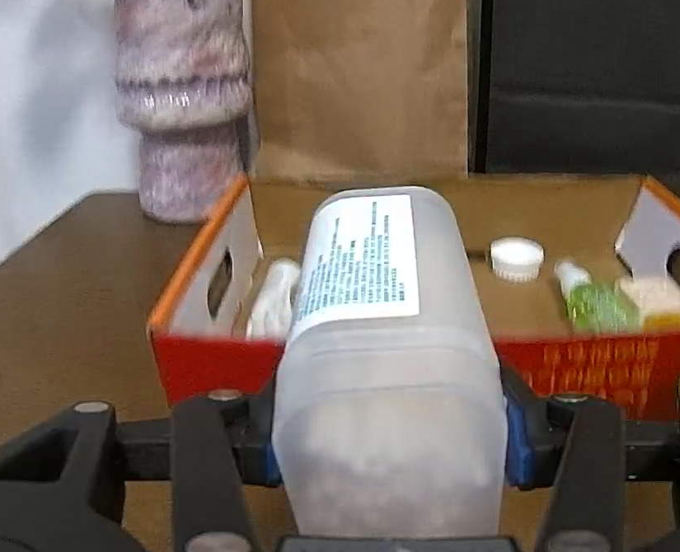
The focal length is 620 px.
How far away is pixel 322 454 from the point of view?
0.329 ft

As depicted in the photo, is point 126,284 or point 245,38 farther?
point 245,38

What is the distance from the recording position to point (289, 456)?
10.3 cm

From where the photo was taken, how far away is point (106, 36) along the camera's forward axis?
24.47 inches

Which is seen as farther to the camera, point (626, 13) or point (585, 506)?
point (626, 13)

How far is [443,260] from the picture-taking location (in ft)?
0.42

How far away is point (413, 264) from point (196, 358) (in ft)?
0.58

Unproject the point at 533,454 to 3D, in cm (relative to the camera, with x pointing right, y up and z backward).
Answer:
(3.2, -3.1, -9.9)

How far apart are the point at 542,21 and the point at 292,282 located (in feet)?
0.96

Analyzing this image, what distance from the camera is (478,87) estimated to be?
0.52 m

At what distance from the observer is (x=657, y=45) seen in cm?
44.5

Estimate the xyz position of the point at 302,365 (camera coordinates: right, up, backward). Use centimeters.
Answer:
(-0.7, -1.6, -10.8)

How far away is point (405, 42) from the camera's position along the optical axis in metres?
0.52

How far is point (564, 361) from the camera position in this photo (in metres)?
0.27

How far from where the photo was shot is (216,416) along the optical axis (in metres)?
0.10

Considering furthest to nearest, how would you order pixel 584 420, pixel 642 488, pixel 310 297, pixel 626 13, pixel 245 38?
1. pixel 245 38
2. pixel 626 13
3. pixel 642 488
4. pixel 310 297
5. pixel 584 420

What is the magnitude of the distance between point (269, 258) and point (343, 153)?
136 millimetres

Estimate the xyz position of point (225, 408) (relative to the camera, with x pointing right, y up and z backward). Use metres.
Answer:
(-0.020, -0.023, -0.105)

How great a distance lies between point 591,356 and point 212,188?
0.41m

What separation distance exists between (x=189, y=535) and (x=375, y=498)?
0.04 metres

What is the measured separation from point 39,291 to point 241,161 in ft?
0.81

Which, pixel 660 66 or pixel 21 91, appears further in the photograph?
pixel 21 91

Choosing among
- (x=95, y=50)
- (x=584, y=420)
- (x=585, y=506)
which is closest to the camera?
(x=585, y=506)
